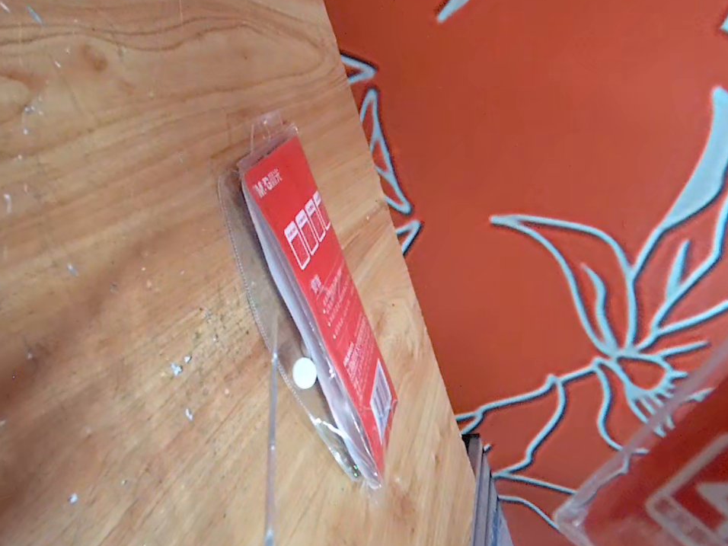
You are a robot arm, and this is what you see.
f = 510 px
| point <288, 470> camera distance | 0.205 m |
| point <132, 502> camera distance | 0.127 m |
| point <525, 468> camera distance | 0.561 m |
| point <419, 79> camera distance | 0.463 m |
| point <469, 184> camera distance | 0.482 m |
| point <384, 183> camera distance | 0.499 m |
